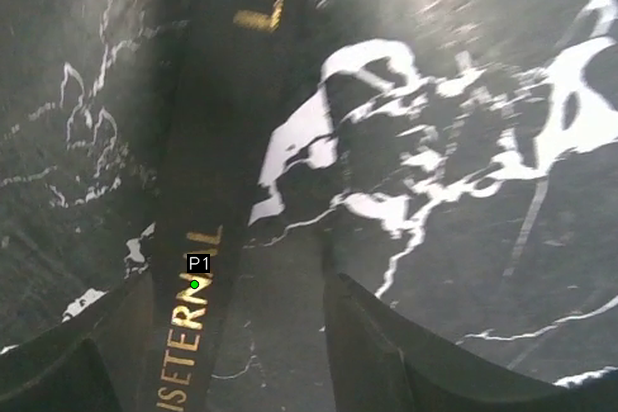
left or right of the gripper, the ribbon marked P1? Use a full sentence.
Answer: In the photo, the ribbon marked P1 is found to the left of the gripper.
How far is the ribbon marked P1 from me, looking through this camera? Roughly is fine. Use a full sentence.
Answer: From where the picture was taken, the ribbon marked P1 is about 16 centimeters away.
